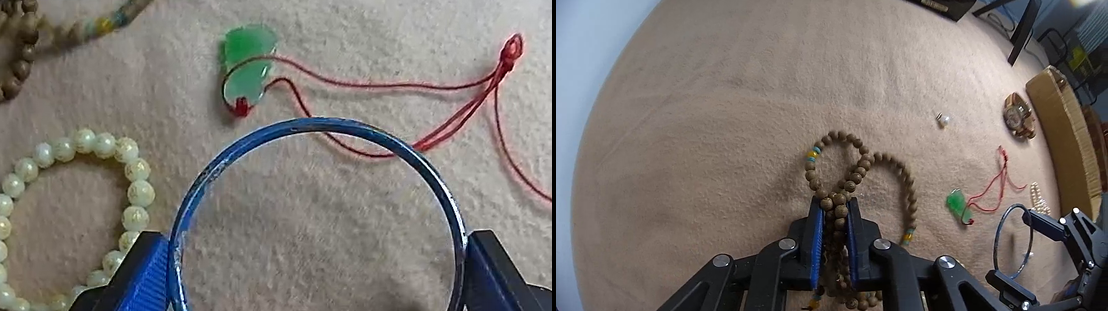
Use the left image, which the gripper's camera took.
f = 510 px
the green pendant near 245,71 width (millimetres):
16
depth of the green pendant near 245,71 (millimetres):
159
